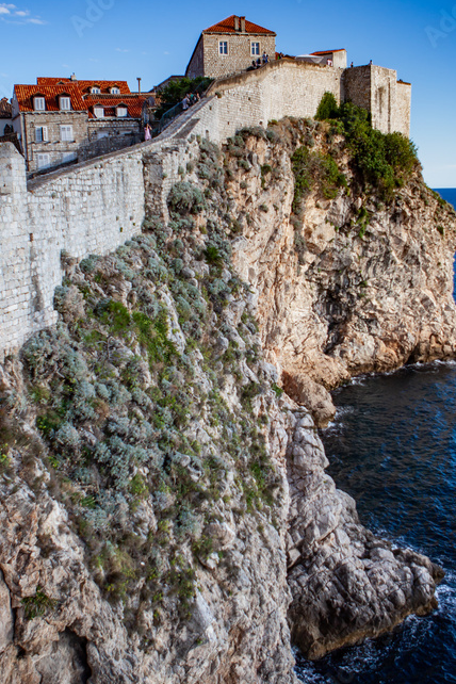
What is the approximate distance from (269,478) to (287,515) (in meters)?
1.41

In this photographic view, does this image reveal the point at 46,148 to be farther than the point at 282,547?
Yes

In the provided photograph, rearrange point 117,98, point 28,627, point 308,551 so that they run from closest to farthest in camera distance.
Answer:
point 28,627 < point 308,551 < point 117,98

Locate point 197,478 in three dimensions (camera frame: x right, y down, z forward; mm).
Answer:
(-809, 3656, 17187)

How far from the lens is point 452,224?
50.9 metres

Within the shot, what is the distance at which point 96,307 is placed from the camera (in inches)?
714

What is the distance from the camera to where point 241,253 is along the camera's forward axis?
2838cm

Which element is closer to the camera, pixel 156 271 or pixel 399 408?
pixel 156 271

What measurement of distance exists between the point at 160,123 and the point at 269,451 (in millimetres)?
20110

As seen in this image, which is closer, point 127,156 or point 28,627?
point 28,627

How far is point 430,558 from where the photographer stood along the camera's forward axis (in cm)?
2582

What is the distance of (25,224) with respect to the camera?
611 inches

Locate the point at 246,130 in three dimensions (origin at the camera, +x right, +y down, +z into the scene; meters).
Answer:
(1.00, -11.34, 33.99)

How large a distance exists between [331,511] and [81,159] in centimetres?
2091

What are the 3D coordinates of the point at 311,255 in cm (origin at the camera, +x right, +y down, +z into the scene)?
(554, -577, 4209)

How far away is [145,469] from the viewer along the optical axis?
16.2 m

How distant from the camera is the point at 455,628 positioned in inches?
893

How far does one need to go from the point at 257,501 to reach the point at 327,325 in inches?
1073

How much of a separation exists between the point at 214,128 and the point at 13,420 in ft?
71.9

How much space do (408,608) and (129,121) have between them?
26112 mm

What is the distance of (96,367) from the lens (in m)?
16.7

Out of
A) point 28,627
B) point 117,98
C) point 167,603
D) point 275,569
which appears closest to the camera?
point 28,627

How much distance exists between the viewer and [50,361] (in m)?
15.5
